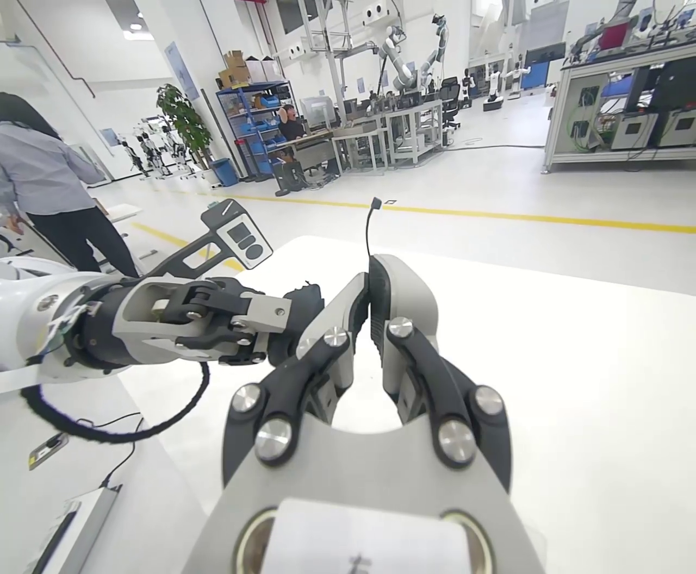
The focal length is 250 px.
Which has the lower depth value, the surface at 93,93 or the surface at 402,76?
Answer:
the surface at 402,76
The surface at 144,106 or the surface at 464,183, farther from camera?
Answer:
the surface at 144,106
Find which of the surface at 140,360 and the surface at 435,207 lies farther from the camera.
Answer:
the surface at 435,207
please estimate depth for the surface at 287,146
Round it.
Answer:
13 ft
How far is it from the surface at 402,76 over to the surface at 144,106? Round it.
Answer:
19 ft
